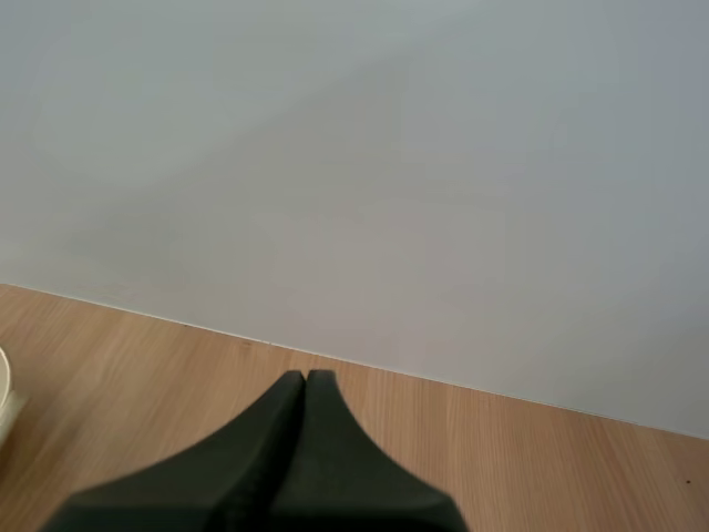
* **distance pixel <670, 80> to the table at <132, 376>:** 0.473m.
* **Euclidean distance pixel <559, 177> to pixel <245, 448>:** 0.286m.
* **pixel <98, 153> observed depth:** 0.332m.
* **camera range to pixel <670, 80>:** 0.243m.
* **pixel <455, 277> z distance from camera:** 0.361m.
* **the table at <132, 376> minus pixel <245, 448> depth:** 0.335m.
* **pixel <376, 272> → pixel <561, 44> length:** 0.208m.
